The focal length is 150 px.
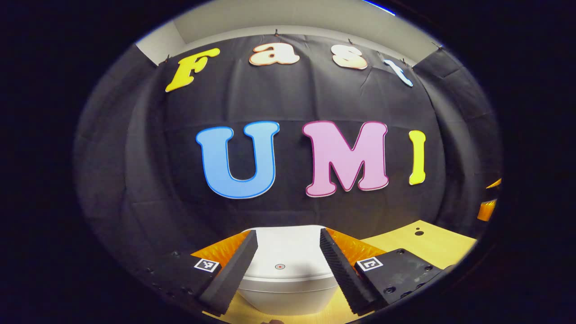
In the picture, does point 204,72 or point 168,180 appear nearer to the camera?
point 204,72

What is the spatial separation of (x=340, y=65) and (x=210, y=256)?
0.77 metres

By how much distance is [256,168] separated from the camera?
0.51 meters

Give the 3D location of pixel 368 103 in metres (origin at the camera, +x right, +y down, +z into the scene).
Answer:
(0.337, -0.295, 0.482)

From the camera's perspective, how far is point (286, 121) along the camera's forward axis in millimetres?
491

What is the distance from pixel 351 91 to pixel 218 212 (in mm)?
817

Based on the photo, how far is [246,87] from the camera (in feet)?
1.56

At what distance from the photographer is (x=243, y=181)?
1.675ft

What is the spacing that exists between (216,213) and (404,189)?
0.88 meters

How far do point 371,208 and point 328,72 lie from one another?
69.6cm

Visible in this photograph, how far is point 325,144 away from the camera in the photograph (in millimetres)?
495

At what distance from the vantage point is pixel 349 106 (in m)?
0.49

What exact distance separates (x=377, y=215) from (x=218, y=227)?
741mm

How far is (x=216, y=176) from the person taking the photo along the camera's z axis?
50.8cm

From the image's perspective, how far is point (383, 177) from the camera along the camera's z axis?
50.2 cm

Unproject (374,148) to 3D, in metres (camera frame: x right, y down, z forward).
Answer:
(0.338, -0.076, 0.488)

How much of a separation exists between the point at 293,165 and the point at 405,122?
0.56 metres

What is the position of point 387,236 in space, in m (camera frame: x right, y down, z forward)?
(0.519, 0.417, 0.524)

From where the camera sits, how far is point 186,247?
52.8 cm
